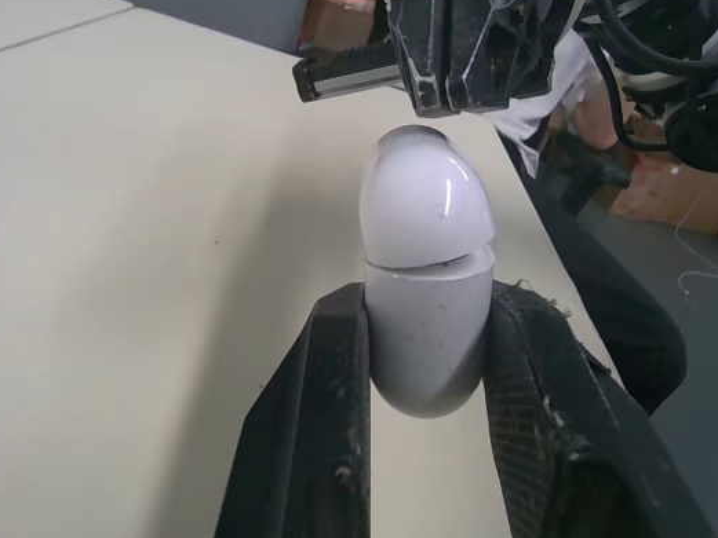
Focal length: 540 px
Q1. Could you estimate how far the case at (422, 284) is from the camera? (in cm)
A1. 7.5

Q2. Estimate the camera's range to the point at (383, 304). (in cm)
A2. 8.0

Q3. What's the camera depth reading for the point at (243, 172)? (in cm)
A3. 33.5

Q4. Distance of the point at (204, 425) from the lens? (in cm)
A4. 18.5

